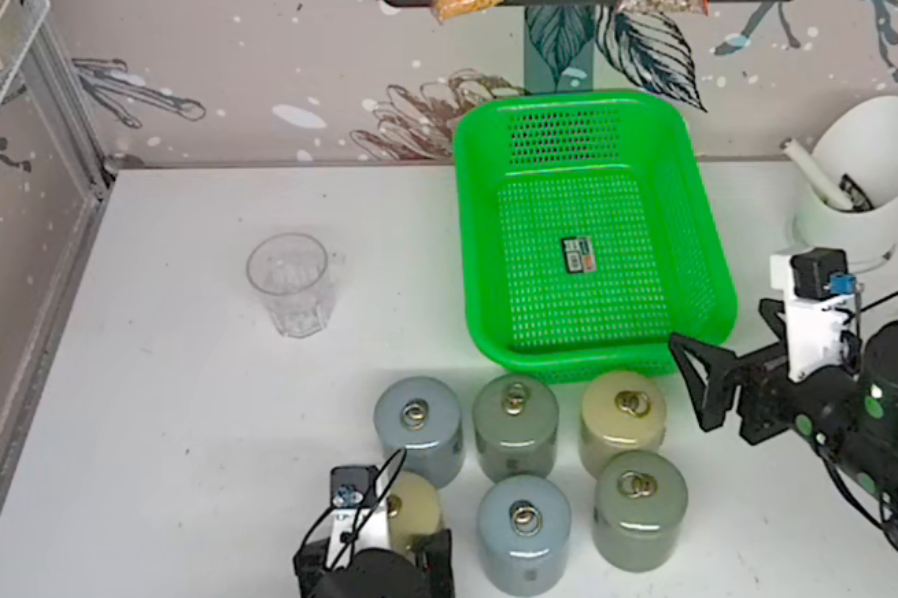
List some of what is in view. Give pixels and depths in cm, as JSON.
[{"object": "white spoon in holder", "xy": [850, 191], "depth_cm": 113.5}]
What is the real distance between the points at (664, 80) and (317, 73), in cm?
41.7
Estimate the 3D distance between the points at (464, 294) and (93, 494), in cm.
40.3
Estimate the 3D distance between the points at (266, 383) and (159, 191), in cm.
33.1
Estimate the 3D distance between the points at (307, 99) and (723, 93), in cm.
50.7
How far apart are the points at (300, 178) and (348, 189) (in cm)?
6.2
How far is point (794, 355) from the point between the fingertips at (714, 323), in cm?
10.8
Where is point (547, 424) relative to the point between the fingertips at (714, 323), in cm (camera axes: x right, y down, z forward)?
-13.2, 10.2, 11.4
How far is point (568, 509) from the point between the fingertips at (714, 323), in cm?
20.5
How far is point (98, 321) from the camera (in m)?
1.091
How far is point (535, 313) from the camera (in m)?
1.081
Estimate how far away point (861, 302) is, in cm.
66.7
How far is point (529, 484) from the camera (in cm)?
88.7
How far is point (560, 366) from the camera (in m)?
0.929
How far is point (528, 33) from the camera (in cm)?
115.4
